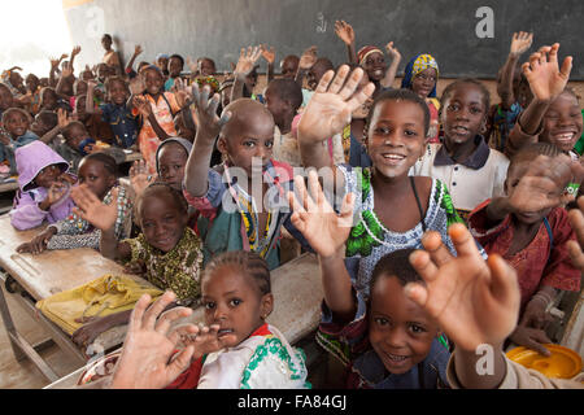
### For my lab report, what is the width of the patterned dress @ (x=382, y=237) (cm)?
About 28.5 cm.

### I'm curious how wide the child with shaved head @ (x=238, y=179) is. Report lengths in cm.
About 33.0 cm.

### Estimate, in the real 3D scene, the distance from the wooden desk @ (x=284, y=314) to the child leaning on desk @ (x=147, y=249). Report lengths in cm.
About 53.6 cm.

